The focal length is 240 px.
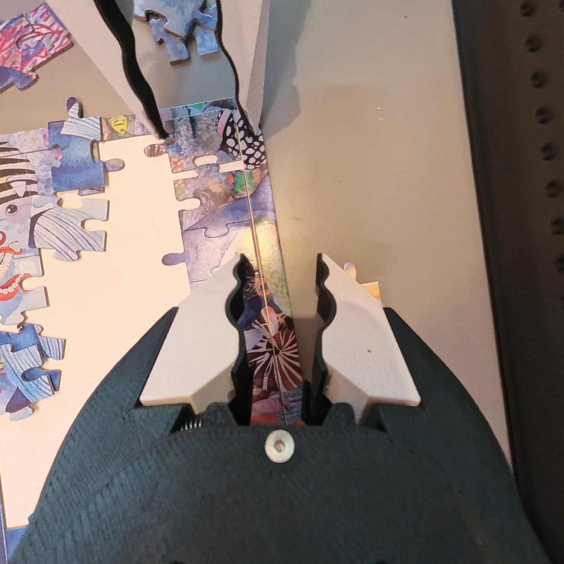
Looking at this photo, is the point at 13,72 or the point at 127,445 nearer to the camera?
the point at 127,445

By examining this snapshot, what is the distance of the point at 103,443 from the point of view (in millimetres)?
53

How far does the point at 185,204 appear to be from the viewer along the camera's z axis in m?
0.16

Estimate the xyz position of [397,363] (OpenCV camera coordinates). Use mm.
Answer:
(34, 24, 71)

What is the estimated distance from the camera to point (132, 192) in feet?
0.52

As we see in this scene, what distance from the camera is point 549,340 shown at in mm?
135

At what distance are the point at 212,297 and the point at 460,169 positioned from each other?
17.8 centimetres

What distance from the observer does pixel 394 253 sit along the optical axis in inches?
6.13

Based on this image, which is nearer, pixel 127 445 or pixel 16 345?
pixel 127 445

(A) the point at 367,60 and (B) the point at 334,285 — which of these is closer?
(B) the point at 334,285

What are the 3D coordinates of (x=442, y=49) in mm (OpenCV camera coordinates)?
(108, -156, 159)

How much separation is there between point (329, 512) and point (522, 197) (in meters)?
0.19

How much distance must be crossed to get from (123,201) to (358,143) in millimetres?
161

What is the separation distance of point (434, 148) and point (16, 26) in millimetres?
291

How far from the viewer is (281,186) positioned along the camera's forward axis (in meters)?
0.16

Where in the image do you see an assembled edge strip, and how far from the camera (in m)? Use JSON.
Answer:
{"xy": [213, 198], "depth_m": 0.156}

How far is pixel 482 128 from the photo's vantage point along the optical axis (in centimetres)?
14.9

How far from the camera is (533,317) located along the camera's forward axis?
0.14m

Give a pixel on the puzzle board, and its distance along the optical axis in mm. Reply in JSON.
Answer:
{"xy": [137, 228], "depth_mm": 156}
